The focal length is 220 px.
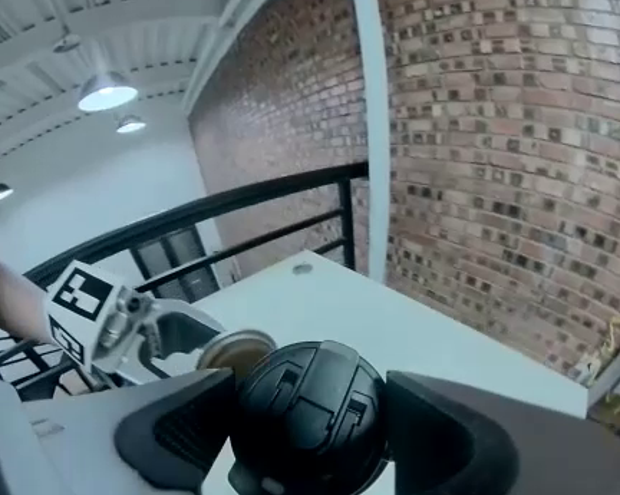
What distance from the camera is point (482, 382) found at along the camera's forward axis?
0.829 ft

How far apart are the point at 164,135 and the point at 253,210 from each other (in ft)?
10.858

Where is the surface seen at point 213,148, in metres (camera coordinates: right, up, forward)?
(-1.630, 1.698, 3.377)

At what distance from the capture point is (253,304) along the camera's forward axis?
1.702 feet

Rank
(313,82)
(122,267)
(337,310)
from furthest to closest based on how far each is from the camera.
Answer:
(122,267), (313,82), (337,310)

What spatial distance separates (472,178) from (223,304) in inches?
39.63

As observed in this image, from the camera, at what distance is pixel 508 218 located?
2.169ft

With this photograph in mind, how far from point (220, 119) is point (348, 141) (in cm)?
238.6

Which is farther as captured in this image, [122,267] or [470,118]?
[122,267]

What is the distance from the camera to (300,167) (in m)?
1.671

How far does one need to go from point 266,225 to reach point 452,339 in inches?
96.67

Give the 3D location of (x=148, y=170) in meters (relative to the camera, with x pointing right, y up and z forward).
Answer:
(-3.469, 1.738, 3.983)

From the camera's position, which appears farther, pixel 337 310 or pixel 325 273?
pixel 325 273

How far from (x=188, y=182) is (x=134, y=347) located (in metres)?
5.437

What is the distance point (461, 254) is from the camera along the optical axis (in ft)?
2.886

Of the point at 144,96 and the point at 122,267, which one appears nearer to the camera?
the point at 122,267

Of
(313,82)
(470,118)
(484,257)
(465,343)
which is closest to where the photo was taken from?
(465,343)

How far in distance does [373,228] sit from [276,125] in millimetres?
1295

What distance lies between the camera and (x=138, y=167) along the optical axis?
383.1 centimetres

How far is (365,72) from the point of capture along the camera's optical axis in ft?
2.547

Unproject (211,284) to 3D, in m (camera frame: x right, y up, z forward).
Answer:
(-1.641, -0.601, 3.384)

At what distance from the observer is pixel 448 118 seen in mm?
727

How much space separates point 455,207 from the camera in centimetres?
84.0
